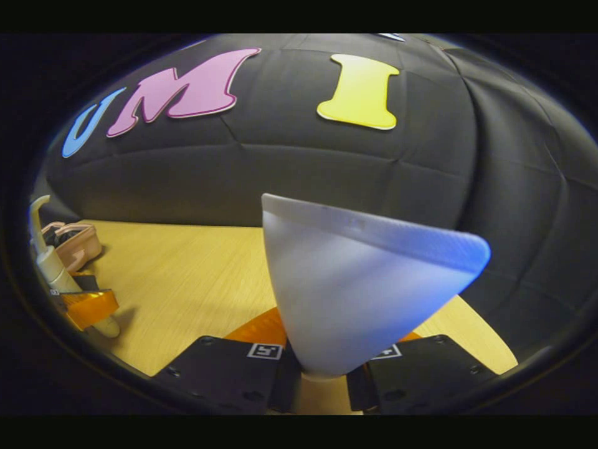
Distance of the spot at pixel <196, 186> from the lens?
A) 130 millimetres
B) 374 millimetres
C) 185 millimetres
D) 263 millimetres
B)

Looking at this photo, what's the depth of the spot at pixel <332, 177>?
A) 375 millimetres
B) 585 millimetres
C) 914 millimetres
A)

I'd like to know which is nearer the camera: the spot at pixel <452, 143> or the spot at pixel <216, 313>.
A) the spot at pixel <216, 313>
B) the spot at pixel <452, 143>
A)

